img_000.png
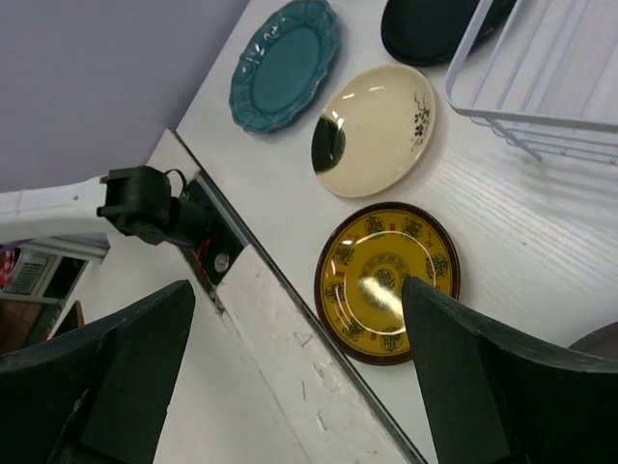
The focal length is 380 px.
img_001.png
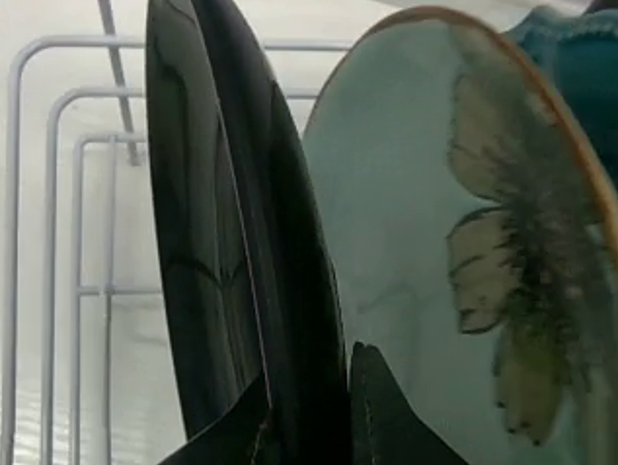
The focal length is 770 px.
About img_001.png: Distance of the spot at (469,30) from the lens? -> approx. 16.3 centimeters
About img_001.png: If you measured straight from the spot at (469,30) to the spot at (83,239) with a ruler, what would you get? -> approx. 20.1 centimeters
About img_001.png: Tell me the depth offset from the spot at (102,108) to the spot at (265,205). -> approx. -22.1 centimeters
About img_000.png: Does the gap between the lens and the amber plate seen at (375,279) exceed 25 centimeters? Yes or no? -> yes
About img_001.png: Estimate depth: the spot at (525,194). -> approx. 15.4 centimeters
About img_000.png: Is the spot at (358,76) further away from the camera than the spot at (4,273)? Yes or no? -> no
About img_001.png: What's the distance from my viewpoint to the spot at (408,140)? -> approx. 20.1 centimeters
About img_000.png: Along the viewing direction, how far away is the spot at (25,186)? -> approx. 68.8 centimeters
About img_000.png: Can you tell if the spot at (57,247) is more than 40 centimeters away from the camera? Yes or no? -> yes
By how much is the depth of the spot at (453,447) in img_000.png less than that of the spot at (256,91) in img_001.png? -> 2.4 centimeters
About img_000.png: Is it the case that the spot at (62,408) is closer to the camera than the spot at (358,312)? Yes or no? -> yes
